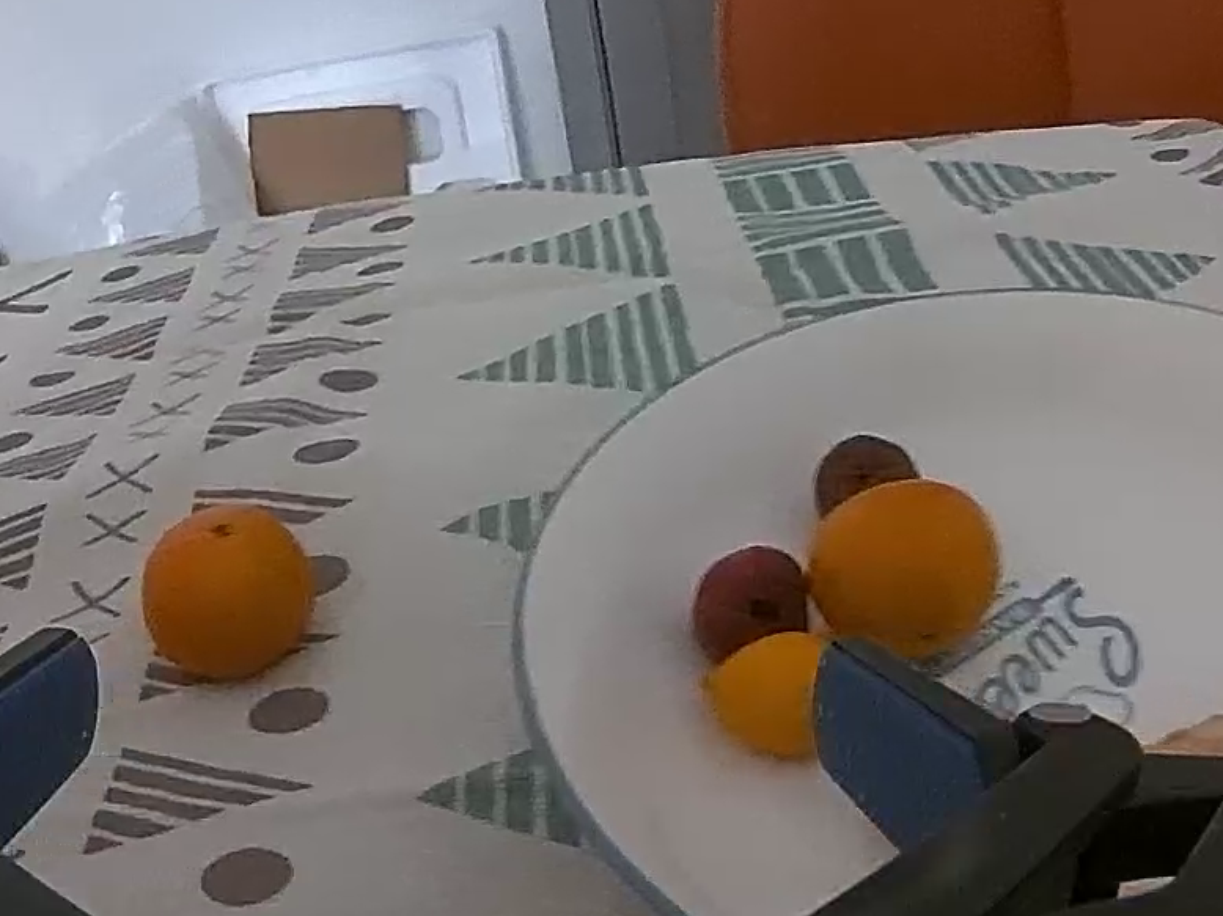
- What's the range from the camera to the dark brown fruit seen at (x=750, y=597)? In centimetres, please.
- About 22.6 centimetres.
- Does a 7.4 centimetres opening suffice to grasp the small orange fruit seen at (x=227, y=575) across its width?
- Yes
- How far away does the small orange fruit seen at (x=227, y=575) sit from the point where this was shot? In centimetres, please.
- It's roughly 26.3 centimetres from the lens.
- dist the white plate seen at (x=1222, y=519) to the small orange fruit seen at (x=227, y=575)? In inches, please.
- roughly 9.1 inches
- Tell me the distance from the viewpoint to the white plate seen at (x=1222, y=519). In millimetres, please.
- Approximately 225 millimetres.
